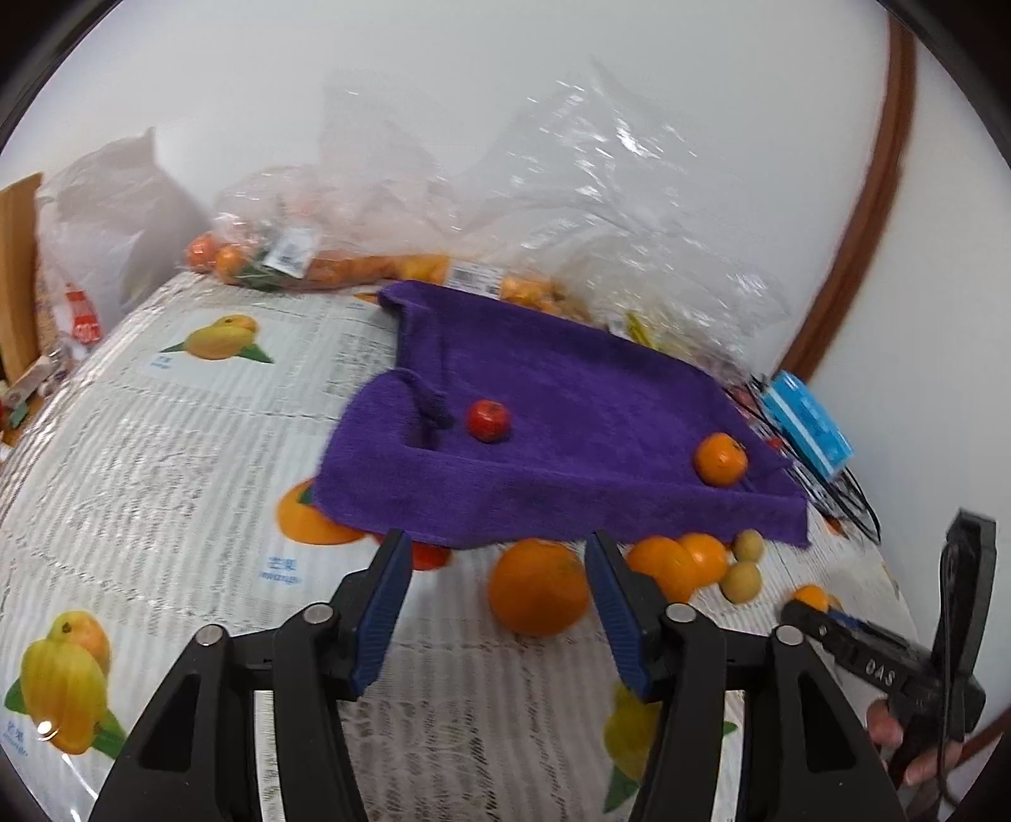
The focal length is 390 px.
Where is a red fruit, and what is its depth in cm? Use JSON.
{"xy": [488, 419], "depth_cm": 21.6}
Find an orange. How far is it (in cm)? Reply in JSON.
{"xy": [539, 587], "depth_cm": 13.3}
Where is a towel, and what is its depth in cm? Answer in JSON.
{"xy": [569, 430], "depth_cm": 26.6}
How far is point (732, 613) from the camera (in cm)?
18.8
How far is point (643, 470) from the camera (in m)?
0.260
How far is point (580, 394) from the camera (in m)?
0.312
